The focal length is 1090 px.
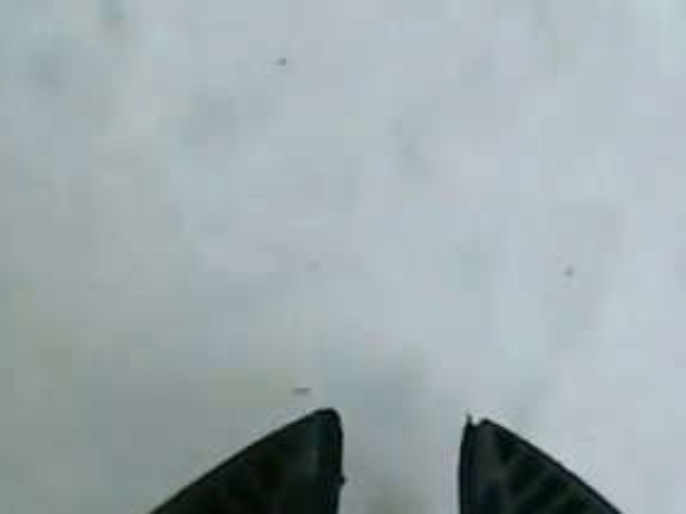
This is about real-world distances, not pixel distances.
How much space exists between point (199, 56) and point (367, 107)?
0.024 meters

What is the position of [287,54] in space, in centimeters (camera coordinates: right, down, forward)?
(-0.8, -2.8, 15.5)

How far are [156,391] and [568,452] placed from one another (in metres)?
0.056

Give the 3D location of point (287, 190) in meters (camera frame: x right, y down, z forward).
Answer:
(-0.007, -0.009, 0.149)

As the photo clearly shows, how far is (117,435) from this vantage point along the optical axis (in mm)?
148

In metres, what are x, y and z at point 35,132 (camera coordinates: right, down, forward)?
(-0.042, -0.017, 0.157)

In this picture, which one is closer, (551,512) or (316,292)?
(551,512)

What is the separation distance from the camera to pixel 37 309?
0.150 metres

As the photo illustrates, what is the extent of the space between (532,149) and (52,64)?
6.8 cm

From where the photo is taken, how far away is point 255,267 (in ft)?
0.487

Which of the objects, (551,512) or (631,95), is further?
(631,95)

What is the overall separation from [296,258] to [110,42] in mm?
41

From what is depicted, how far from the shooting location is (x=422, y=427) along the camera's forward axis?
0.144 m

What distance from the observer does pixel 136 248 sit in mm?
150

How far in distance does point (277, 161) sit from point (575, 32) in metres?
0.043

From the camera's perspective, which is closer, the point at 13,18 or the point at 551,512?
the point at 551,512

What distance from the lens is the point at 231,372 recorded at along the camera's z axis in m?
0.148

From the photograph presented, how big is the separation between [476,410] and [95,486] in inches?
2.03

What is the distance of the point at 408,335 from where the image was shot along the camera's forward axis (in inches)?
5.74

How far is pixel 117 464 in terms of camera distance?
147 millimetres

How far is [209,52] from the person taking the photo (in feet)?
0.504
